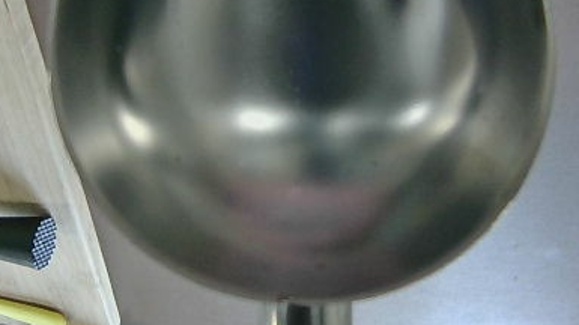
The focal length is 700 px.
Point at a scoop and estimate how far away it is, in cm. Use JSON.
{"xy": [304, 62], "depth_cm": 12.9}
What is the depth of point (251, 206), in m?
0.13
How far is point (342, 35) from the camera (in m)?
0.13
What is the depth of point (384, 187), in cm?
13.0
